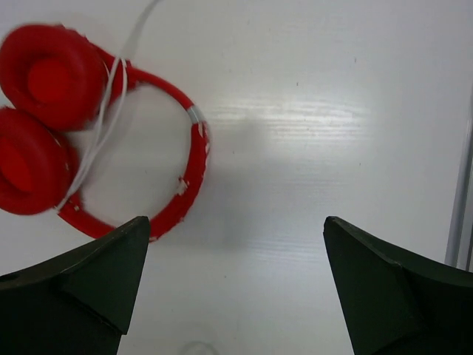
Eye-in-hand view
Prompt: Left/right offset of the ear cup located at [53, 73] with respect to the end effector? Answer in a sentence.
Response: In the left-right direction, the ear cup located at [53, 73] is displaced from the claw by 149 millimeters left.

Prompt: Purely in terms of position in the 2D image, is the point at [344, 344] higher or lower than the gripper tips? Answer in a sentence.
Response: In the 2D image, the point at [344, 344] appears lower than the gripper tips.

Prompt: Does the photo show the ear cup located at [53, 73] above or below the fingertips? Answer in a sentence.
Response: The ear cup located at [53, 73] appears above the fingertips in the photo.

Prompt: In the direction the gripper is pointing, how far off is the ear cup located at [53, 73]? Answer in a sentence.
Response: The axial distance from the jaws to the ear cup located at [53, 73] is 140 millimeters.

